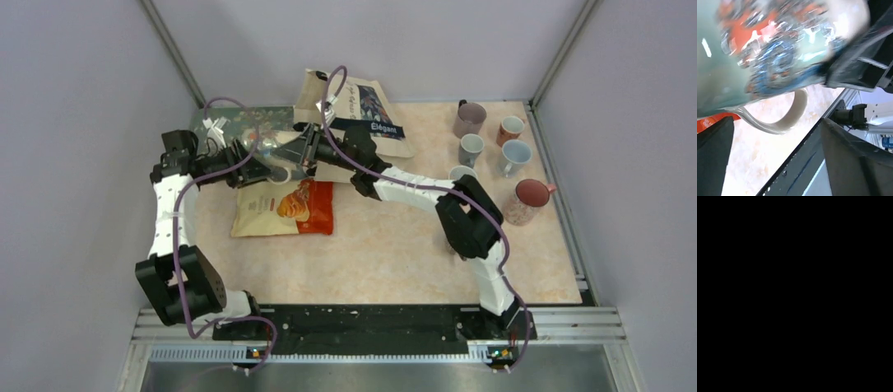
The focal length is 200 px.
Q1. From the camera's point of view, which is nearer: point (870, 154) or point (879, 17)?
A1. point (870, 154)

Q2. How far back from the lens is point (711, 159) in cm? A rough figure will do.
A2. 10 centimeters.

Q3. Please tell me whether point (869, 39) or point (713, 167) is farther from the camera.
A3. Probably point (869, 39).

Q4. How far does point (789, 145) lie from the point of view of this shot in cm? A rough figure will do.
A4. The depth is 55 centimeters.

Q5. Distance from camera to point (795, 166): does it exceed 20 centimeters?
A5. yes

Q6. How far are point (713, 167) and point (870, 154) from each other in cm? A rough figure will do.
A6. approx 8 centimeters

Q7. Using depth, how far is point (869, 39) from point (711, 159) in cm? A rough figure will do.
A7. Estimated: 13 centimeters.

